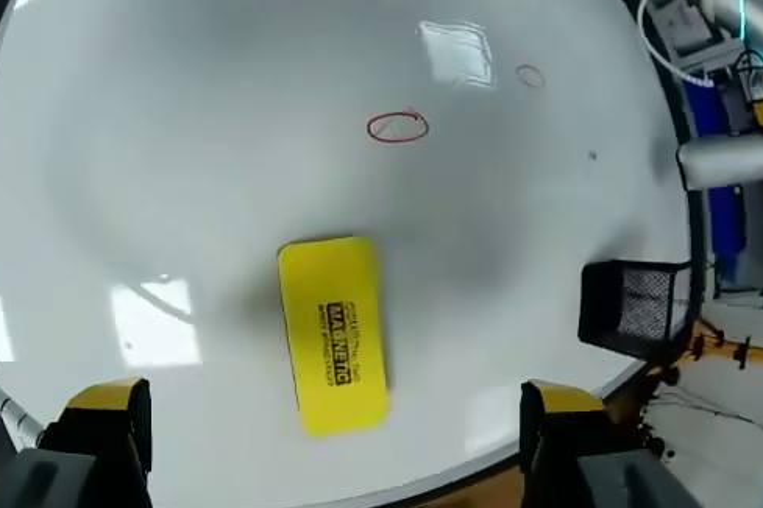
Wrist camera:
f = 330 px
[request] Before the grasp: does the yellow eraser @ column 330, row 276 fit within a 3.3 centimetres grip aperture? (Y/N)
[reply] N
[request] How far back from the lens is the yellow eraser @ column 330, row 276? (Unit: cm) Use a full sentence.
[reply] The depth of the yellow eraser @ column 330, row 276 is 16.3 centimetres.
